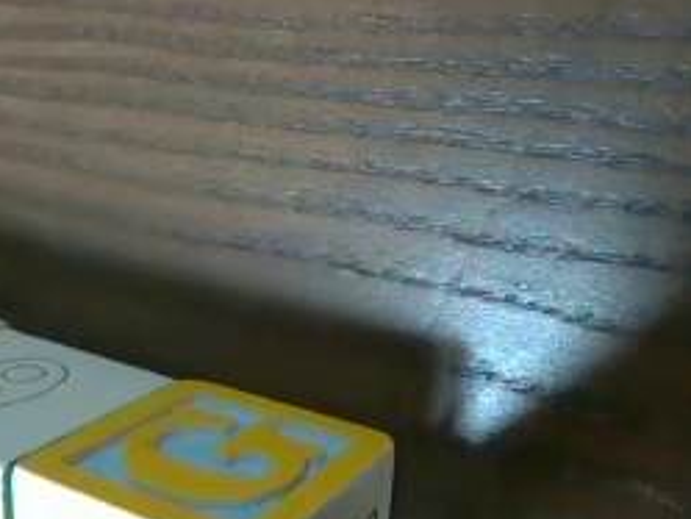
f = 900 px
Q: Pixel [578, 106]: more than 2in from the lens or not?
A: Yes
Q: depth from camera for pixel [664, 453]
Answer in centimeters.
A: 8.7cm or so.
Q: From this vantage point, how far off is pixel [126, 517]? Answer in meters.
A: 0.080m or so.
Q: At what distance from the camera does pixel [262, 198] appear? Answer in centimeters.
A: Roughly 10.4cm.
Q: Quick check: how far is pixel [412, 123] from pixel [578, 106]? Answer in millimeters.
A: Around 17mm.
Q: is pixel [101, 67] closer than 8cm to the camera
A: No
